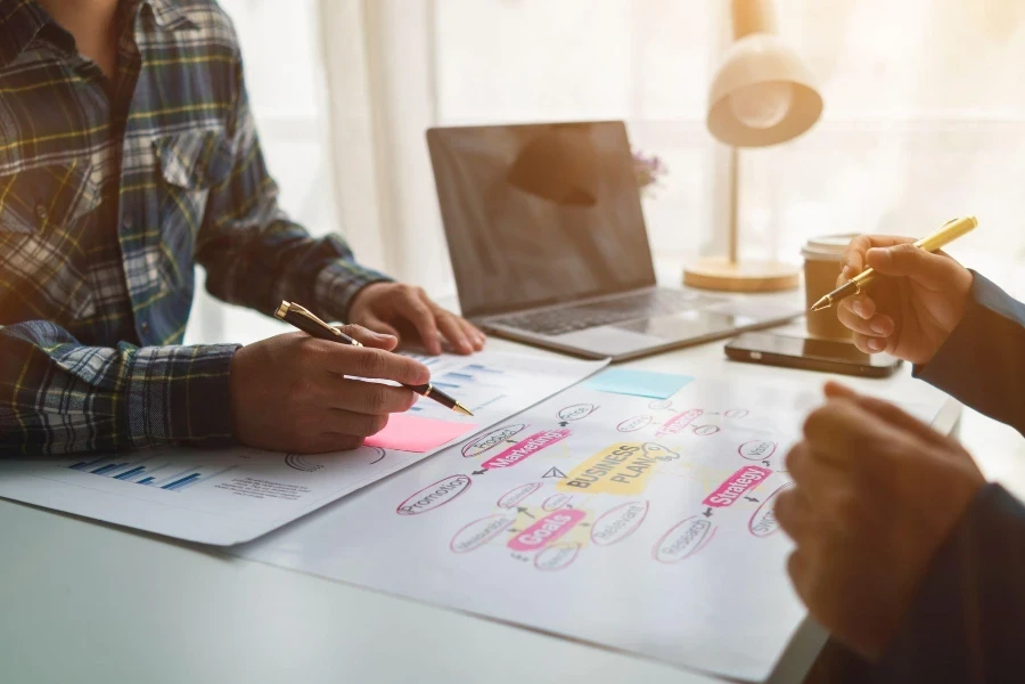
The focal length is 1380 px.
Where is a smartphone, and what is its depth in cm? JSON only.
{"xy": [810, 356], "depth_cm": 116.4}
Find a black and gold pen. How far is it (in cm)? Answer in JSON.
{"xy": [343, 339], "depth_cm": 98.4}
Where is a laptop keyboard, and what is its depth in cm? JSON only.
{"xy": [608, 312], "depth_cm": 135.3}
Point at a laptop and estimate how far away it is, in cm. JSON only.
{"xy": [567, 244], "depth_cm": 142.7}
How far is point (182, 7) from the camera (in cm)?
131.2
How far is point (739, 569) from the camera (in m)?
0.800
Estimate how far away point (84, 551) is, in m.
0.838
